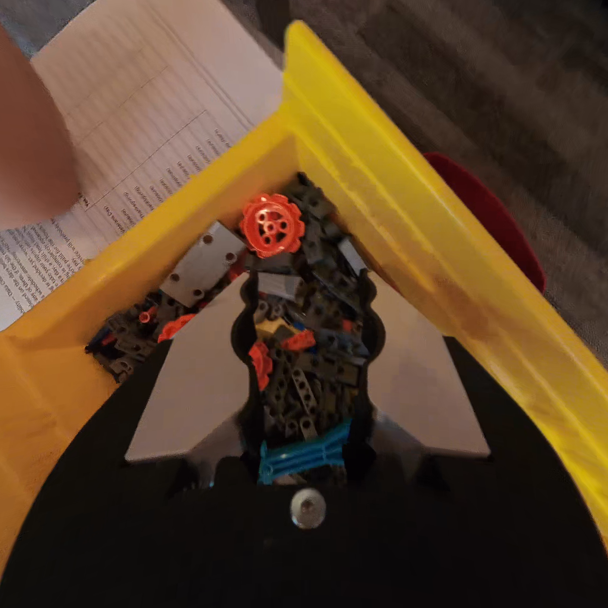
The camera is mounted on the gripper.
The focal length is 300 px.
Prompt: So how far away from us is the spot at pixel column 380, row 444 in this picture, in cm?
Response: Somewhere near 7.2 centimeters.

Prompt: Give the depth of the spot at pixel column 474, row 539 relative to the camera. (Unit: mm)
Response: The depth is 46 millimeters.

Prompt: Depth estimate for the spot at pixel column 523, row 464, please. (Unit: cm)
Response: Somewhere near 5.9 centimeters.

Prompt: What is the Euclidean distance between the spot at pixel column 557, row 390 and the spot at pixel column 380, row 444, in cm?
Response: roughly 8.7 centimeters

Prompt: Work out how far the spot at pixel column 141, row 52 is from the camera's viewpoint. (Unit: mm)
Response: It's roughly 221 millimeters from the lens.

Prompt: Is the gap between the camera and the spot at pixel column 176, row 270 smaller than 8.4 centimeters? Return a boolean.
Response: false

